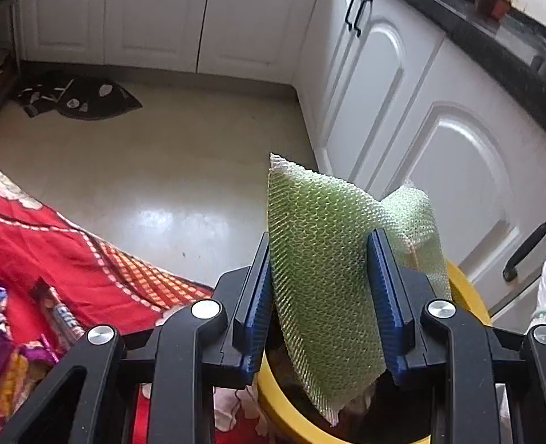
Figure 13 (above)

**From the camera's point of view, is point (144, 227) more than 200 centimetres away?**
nope

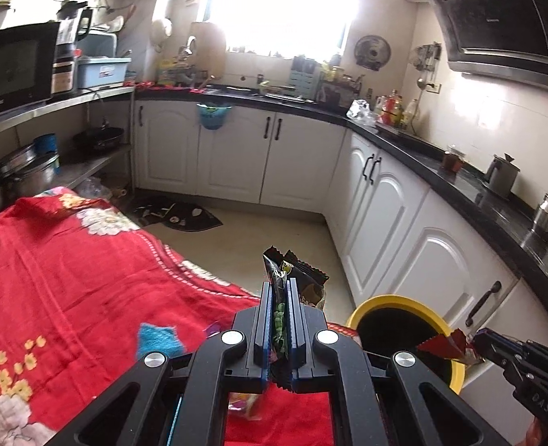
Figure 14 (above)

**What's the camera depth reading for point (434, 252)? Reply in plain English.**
Around 56.5 centimetres.

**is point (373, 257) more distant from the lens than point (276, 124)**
nope

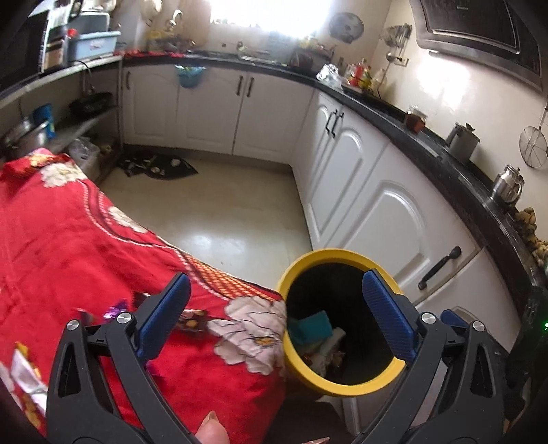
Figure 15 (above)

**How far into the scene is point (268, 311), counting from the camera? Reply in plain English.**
Around 22.2 centimetres.

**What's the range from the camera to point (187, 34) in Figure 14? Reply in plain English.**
Roughly 136.5 centimetres from the viewpoint.

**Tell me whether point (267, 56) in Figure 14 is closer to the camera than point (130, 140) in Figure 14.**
nope

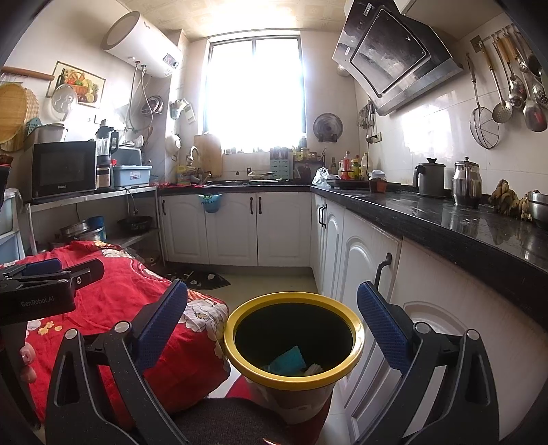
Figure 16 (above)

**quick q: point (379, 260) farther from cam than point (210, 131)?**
nope

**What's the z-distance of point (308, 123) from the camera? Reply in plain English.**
About 192.2 centimetres from the camera.

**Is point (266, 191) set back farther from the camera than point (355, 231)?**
yep

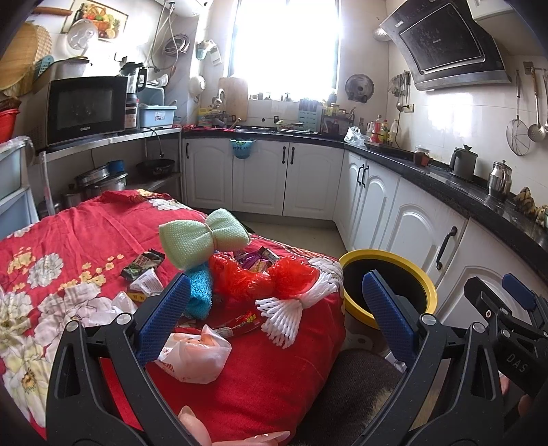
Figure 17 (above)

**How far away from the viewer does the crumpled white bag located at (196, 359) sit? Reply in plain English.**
The crumpled white bag located at (196, 359) sits about 14.5 centimetres away.

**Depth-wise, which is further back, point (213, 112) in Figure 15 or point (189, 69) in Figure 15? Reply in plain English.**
Point (213, 112) in Figure 15 is deeper.

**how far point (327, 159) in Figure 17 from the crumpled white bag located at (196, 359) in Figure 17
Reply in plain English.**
Best guess: 152.5 centimetres.

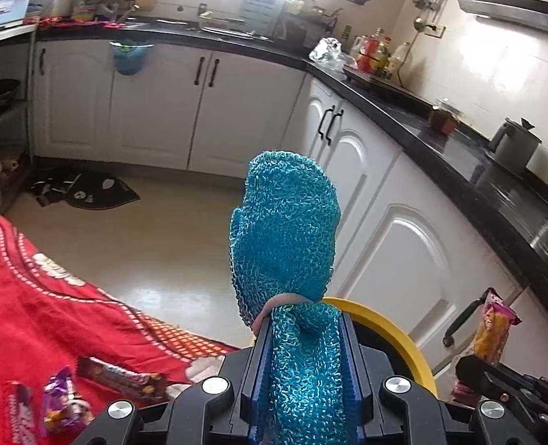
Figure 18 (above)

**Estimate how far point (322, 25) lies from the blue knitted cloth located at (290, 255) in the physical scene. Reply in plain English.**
I'd say 179.6 centimetres.

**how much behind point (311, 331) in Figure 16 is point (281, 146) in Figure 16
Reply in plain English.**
It's 155.1 centimetres deeper.

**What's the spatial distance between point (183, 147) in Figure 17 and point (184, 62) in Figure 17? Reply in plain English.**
roughly 87.7 centimetres

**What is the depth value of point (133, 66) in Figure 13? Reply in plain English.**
The depth is 127.9 centimetres.

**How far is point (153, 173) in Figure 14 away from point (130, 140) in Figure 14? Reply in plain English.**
About 26.2 centimetres, straight-line.

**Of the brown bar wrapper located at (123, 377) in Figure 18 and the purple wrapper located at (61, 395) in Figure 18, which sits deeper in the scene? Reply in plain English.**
The brown bar wrapper.

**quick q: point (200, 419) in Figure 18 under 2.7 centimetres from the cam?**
nope

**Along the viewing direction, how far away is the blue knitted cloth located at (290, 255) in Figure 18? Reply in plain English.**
Close to 12.3 centimetres.

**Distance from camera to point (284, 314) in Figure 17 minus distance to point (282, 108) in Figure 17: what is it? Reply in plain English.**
I'd say -161.8 centimetres.

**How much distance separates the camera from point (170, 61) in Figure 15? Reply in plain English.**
Depth: 87.6 centimetres.

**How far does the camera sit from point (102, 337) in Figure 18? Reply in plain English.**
Somewhere near 24.8 centimetres.

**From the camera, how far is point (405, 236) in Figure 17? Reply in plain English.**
About 63.5 centimetres.

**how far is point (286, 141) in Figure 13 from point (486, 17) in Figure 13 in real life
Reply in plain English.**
roughly 89.5 centimetres

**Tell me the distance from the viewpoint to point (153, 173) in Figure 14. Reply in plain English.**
Roughly 142.4 centimetres.

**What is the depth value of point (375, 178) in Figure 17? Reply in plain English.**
Its depth is about 93.2 centimetres.

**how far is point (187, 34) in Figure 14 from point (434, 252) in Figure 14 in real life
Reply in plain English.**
They're about 199.1 centimetres apart.

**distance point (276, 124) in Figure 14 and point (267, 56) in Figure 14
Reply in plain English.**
They're about 73.0 centimetres apart.

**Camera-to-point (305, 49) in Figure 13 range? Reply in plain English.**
Around 125.6 centimetres.

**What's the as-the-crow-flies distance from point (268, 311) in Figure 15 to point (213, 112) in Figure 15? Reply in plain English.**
126.8 centimetres

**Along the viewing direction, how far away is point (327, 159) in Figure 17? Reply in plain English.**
Its depth is about 148.5 centimetres.

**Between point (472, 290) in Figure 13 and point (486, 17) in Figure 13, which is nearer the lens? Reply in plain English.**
That would be point (472, 290) in Figure 13.

